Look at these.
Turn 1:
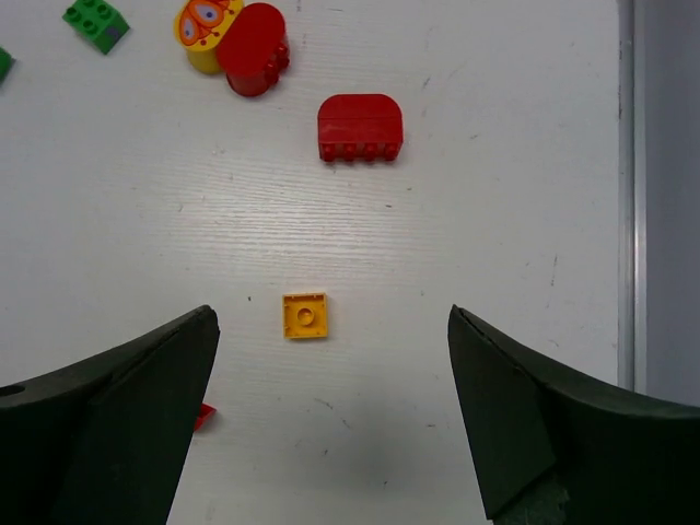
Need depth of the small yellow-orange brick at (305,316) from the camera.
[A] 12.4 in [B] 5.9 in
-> [A]
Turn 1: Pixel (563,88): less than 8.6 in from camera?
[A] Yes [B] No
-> [B]
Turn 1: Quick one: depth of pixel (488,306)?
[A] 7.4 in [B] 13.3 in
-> [B]
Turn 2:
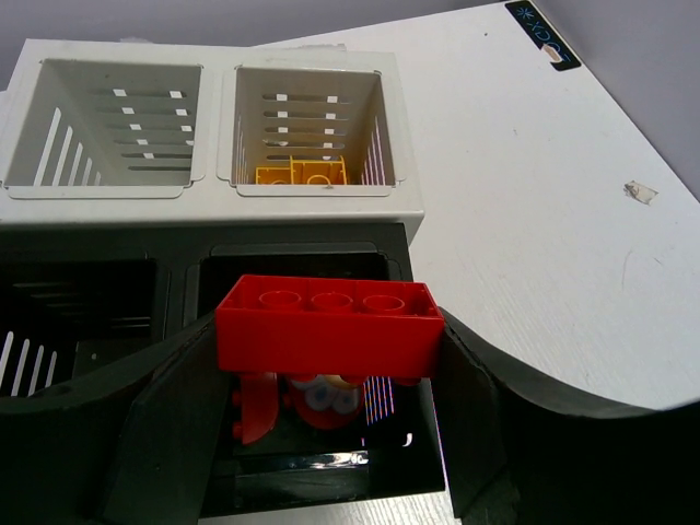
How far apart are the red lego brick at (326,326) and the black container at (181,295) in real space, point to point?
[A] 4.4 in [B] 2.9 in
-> [B]
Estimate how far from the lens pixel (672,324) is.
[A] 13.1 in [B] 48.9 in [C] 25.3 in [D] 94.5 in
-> [A]
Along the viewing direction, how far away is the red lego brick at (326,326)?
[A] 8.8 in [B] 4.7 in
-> [B]
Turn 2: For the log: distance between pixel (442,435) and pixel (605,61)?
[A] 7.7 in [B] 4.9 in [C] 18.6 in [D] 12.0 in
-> [C]
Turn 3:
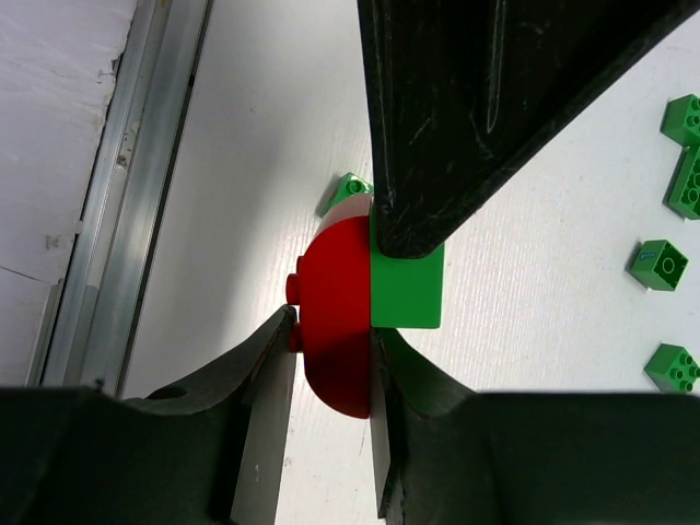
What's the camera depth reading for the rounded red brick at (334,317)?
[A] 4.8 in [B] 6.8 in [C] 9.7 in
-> [A]
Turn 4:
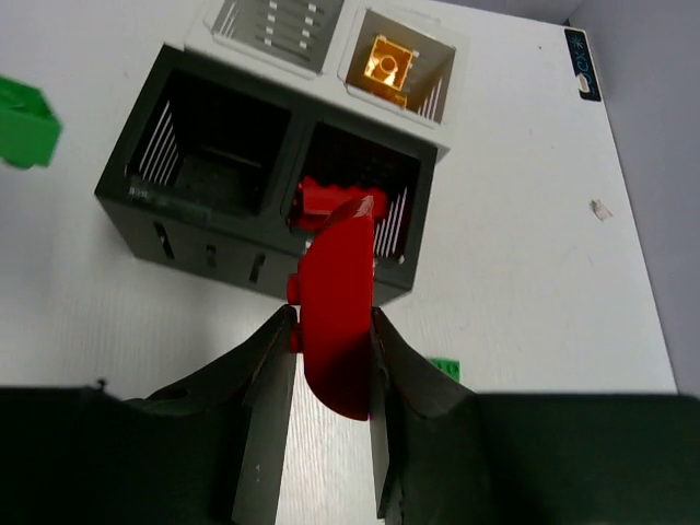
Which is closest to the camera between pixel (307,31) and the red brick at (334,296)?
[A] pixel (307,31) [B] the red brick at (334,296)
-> [B]
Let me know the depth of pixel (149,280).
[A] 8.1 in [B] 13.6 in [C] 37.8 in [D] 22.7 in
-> [B]
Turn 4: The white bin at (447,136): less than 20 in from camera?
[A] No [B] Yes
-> [B]
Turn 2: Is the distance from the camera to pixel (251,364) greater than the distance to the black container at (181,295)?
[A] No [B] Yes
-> [A]
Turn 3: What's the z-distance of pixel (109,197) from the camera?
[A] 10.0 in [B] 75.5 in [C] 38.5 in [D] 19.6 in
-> [A]
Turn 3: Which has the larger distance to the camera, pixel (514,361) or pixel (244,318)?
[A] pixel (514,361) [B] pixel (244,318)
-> [A]
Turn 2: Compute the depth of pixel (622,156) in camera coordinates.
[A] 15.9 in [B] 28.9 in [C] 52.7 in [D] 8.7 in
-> [A]
